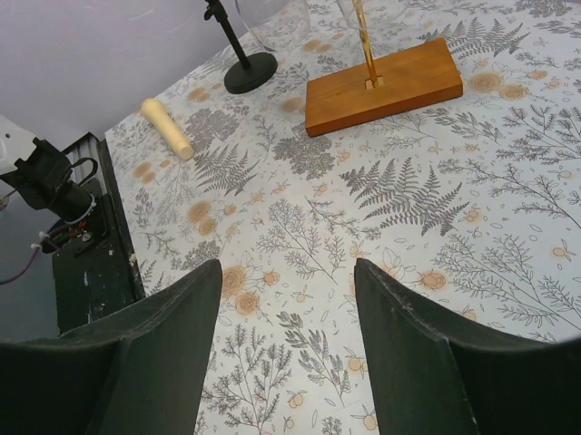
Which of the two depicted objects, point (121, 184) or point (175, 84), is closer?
point (121, 184)

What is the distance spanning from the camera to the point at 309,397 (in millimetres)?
316

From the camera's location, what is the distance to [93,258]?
56.2 cm

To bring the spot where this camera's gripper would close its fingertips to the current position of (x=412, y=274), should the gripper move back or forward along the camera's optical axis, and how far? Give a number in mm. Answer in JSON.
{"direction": "forward", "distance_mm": 196}

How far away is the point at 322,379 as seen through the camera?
320 mm

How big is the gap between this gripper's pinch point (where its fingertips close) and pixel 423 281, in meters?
0.230

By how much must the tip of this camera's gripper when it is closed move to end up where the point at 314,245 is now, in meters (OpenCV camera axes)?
(0.029, 0.008, 0.262)

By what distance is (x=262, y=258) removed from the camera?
1.406 feet

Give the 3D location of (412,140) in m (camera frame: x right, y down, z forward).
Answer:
(0.153, -0.103, 0.448)

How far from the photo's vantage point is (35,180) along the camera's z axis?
532mm

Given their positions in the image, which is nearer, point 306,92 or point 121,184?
point 306,92

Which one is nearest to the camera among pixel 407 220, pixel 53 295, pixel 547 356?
pixel 547 356

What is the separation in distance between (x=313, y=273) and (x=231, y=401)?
5.96 inches

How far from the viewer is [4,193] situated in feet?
2.763

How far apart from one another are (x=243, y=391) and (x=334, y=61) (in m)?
0.546

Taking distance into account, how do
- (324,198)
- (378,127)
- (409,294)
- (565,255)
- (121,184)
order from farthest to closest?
1. (121,184)
2. (378,127)
3. (324,198)
4. (565,255)
5. (409,294)

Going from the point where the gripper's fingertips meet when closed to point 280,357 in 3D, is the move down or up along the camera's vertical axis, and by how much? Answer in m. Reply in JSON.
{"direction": "down", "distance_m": 0.114}

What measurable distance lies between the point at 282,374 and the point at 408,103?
0.369 metres

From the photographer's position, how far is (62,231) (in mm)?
638

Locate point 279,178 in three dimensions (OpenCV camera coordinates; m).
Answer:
(-0.016, -0.061, 0.503)

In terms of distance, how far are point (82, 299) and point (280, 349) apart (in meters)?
0.333

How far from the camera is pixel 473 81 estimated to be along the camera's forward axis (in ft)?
1.535

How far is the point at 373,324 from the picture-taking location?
0.117 meters

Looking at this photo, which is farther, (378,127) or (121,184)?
(121,184)

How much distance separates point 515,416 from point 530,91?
486 mm

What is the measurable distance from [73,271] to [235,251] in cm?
29.7

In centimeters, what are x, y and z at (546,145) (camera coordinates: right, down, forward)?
(26.9, -8.0, 37.1)
